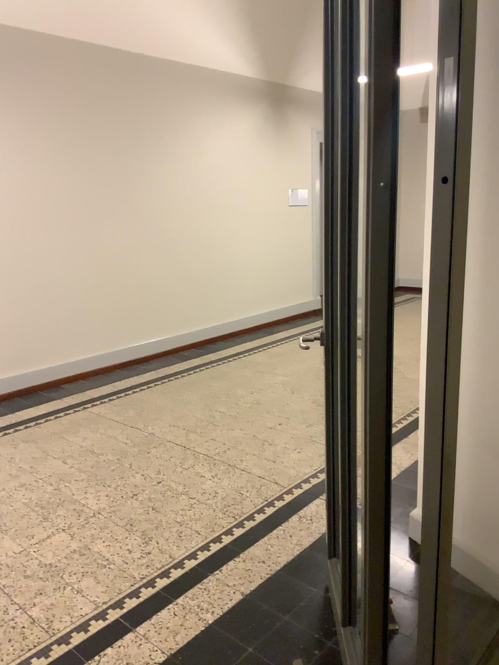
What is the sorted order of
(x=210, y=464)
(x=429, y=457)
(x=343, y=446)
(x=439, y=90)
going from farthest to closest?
(x=210, y=464), (x=343, y=446), (x=429, y=457), (x=439, y=90)

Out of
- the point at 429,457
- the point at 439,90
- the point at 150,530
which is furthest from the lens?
the point at 150,530

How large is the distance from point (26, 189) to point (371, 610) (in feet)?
14.2

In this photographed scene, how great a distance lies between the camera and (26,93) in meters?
4.62

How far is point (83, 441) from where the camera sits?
12.3 feet

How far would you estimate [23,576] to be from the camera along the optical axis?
92.7 inches

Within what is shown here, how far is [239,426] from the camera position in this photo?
395 centimetres

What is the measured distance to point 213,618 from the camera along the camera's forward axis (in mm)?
2070

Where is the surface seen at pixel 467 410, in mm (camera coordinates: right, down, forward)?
(495, 192, 1246)

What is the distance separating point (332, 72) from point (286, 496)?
85.1 inches

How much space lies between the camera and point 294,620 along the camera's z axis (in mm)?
2027

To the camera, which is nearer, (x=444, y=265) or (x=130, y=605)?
(x=444, y=265)

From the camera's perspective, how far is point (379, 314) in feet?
4.05

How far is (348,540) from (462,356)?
3.73 ft

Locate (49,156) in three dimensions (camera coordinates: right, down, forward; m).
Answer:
(-1.72, -1.47, 4.78)

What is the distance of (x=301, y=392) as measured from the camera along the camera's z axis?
4.61 metres

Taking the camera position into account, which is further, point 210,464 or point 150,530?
point 210,464

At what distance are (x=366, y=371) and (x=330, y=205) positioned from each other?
85cm

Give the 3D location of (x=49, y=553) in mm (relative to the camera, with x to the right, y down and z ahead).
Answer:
(-906, 1039, 2514)

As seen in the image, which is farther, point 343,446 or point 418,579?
point 343,446

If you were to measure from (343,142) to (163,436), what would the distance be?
2617 millimetres

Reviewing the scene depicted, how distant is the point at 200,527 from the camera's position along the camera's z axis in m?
2.70

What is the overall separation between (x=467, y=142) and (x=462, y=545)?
1.00m
